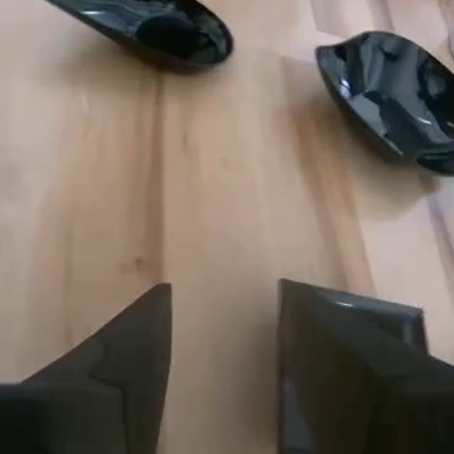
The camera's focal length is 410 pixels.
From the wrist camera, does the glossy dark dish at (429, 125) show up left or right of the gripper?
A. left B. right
B
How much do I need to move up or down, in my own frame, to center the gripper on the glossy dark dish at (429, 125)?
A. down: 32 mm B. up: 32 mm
B
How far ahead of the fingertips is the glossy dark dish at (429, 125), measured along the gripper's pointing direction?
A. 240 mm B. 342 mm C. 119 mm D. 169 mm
C
